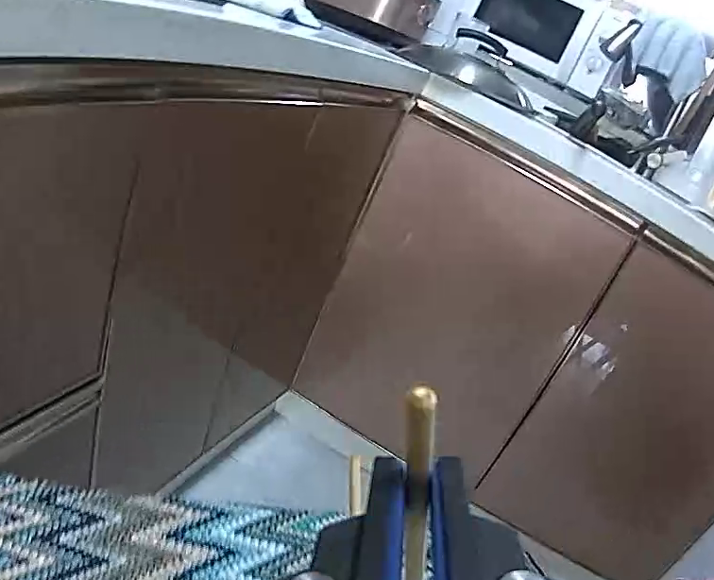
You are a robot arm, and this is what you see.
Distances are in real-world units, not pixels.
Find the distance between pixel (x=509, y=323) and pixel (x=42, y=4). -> 88.2 centimetres
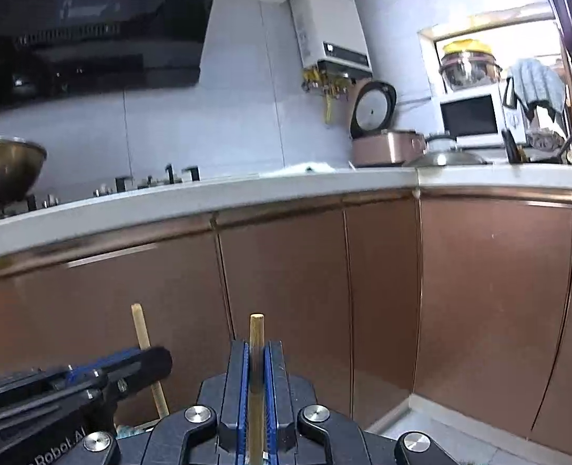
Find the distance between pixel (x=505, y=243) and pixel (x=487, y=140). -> 62.2 centimetres
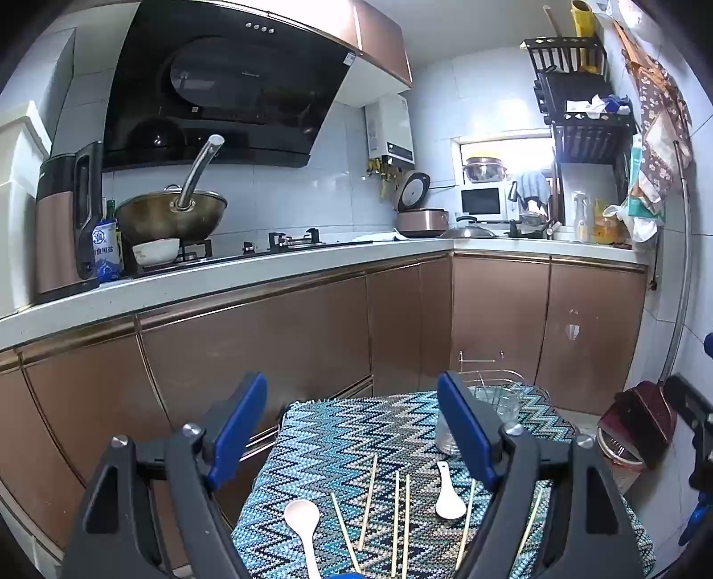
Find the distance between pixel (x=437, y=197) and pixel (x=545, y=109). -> 98.6 centimetres
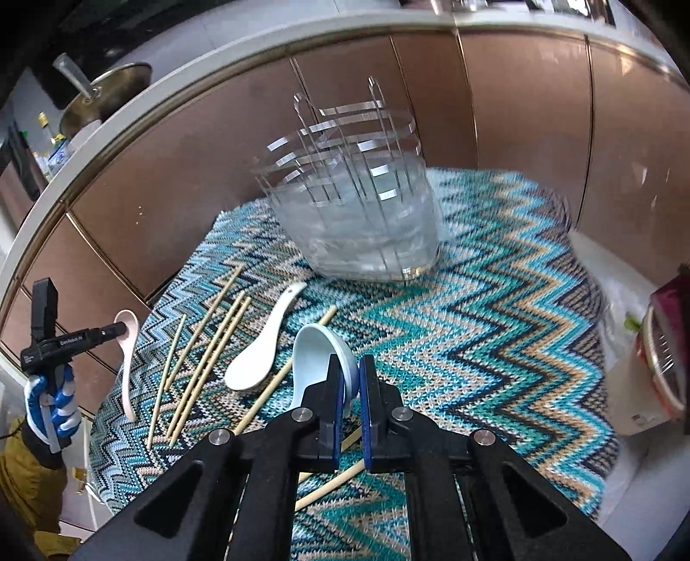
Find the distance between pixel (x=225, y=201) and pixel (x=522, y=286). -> 55.4 centimetres
